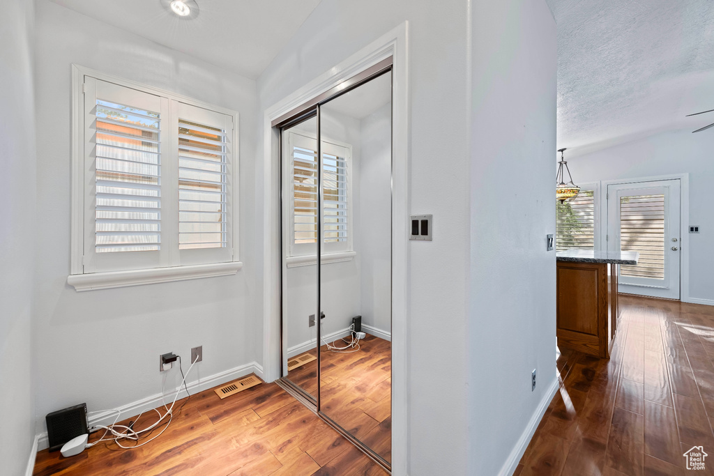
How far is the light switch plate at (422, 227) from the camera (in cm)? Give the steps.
Endpoints: (421, 214), (421, 240)
Real size ≈ 11.2 cm
Apparent size = 240 − 214 = 26 px
Focal length ≈ 290 px
Depth = focal length × real size / apparent size = 290 × 11.2 / 26 = 124.9 cm
